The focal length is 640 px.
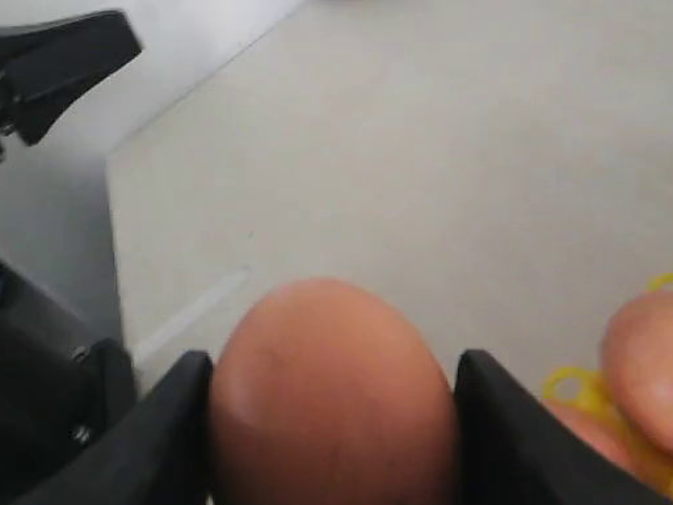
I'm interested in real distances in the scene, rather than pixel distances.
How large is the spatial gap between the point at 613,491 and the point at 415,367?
33mm

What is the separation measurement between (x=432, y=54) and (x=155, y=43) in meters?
0.36

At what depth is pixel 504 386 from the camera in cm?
10.2

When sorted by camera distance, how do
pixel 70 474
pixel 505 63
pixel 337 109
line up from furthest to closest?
pixel 337 109, pixel 505 63, pixel 70 474

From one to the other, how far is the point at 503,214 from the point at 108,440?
29.2 cm

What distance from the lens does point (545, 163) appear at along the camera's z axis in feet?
1.18

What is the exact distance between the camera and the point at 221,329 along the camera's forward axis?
0.42 m

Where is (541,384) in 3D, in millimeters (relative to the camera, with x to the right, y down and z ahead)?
(85, 55, 272)

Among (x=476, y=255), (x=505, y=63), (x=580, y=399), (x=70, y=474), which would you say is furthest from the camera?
(x=505, y=63)

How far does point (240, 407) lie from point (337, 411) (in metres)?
0.01

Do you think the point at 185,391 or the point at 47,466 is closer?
the point at 185,391

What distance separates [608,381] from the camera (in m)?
0.19

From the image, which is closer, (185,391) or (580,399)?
(185,391)

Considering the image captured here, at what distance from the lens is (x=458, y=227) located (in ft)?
1.19

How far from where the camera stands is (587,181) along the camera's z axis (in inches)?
13.17

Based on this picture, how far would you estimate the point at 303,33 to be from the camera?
705 mm

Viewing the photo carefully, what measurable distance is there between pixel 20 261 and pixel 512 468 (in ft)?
2.84

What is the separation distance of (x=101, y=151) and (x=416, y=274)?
1.831 feet

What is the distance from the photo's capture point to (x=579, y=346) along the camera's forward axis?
0.27 metres

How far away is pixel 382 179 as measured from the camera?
434 millimetres

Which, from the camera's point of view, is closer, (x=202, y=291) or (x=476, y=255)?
(x=476, y=255)

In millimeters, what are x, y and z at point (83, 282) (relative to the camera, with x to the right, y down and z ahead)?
(-345, 41, 890)

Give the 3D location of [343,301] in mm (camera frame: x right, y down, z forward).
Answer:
(1, 8, 105)
